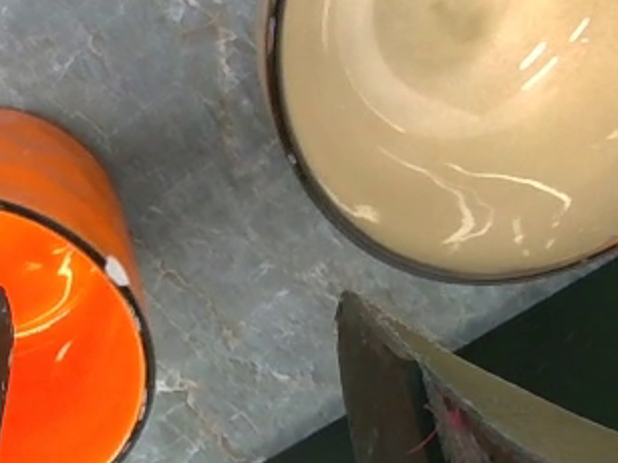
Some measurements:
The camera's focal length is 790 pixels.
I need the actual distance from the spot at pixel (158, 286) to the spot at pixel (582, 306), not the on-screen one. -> About 15.0 cm
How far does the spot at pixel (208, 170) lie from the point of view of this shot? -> About 25.2 cm
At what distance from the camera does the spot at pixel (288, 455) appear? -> About 30.2 cm
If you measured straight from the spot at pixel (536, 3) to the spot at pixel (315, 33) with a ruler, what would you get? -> About 8.1 cm
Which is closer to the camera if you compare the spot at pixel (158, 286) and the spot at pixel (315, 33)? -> The spot at pixel (315, 33)
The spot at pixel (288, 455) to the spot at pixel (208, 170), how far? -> About 11.8 cm
